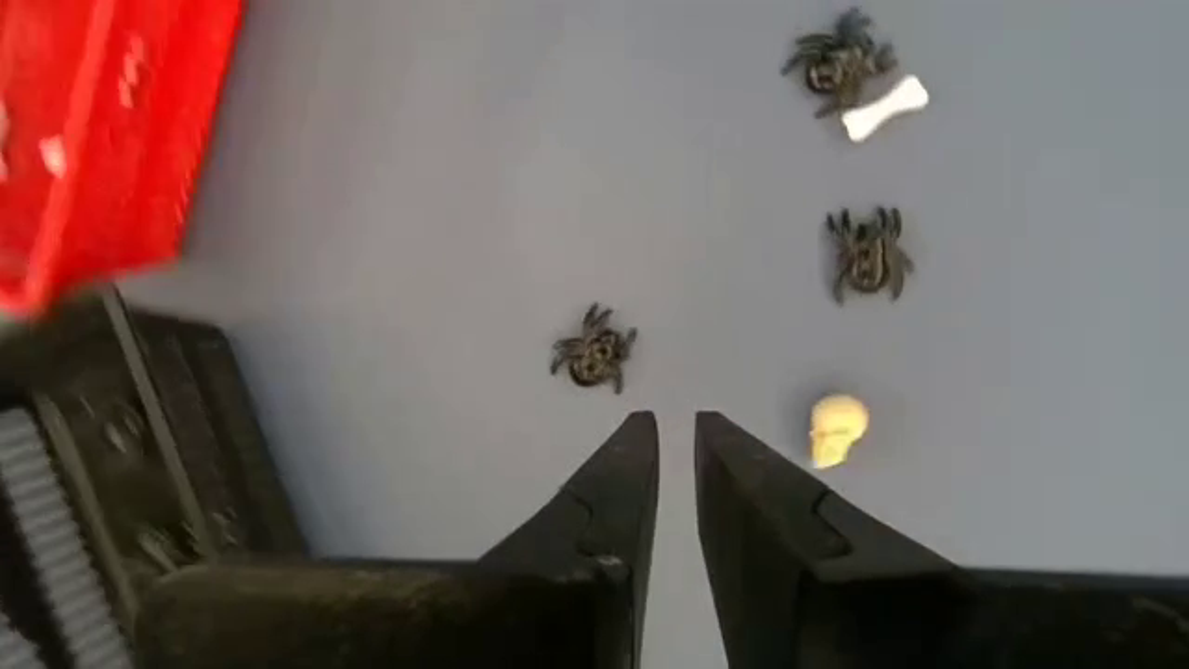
To reach the spider at <597, 352>, which way would the white bone at <905, 99> need to slide across the image, right or left? Left
vertically in the picture, does the small cream skull at <840, 419> go down or up to reach the white bone at <905, 99>? Up
In the picture, is the spider at <597, 352> further left or further right than the small cream skull at <840, 419>? Left
Given the white bone at <905, 99>, is the spider at <597, 352> down or up from it in the picture? Down
